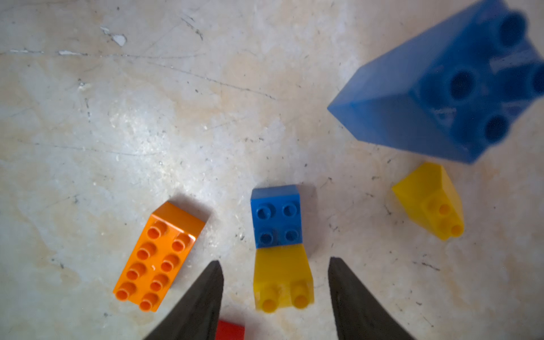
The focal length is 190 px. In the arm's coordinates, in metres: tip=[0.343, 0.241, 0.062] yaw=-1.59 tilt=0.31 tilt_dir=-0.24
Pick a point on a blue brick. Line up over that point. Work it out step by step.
Blue brick: pixel (276, 219)
Going straight down, the gripper lands at: (272, 247)
Error right in the image ≈ 0.003 m
Error up in the image ≈ 0.014 m
Image right, in the arm's axes = (cos(yaw), sin(yaw)) = (cos(-1.59), sin(-1.59)) = (-0.019, -1.000)
Image up, in the arm's axes = (-sin(yaw), cos(yaw)) = (1.000, -0.019)
Move = error right × image right + error up × image up = 0.003 × (-0.019, -1.000) + 0.014 × (1.000, -0.019) = (0.014, -0.003) m
New position = tip + move = (0.343, 0.241) + (0.014, -0.003) = (0.357, 0.238) m
Distance to move = √(0.014² + (-0.003)²) = 0.014 m
Already lined up (within 0.02 m)? 0.014 < 0.02, so yes
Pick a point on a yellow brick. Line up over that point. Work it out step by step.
Yellow brick: pixel (280, 276)
Going straight down, the gripper lands at: (272, 247)
Error right in the image ≈ 0.003 m
Error up in the image ≈ -0.006 m
Image right, in the arm's axes = (cos(yaw), sin(yaw)) = (cos(-1.59), sin(-1.59)) = (-0.019, -1.000)
Image up, in the arm's axes = (-sin(yaw), cos(yaw)) = (1.000, -0.019)
Move = error right × image right + error up × image up = 0.003 × (-0.019, -1.000) + (-0.006) × (1.000, -0.019) = (-0.006, -0.003) m
New position = tip + move = (0.343, 0.241) + (-0.006, -0.003) = (0.337, 0.238) m
Distance to move = √((-0.006)² + (-0.003)²) = 0.007 m
Already lined up (within 0.02 m)? 0.007 < 0.02, so yes
